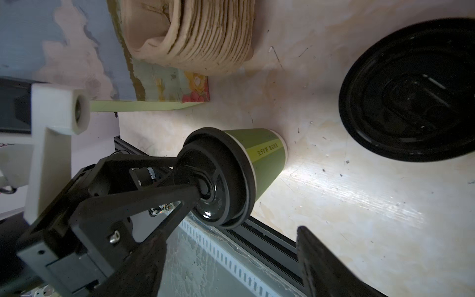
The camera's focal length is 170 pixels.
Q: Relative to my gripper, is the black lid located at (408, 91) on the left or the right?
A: I'd say right.
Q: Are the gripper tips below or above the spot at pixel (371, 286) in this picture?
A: In the picture, the gripper tips are above the spot at pixel (371, 286).
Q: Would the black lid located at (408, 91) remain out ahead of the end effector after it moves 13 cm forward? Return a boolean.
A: false
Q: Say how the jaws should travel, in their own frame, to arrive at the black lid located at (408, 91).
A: Move 14.0 cm right, 6.3 cm up and 7.4 cm forward.
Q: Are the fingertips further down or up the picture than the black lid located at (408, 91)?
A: In the picture, the fingertips appear further down.
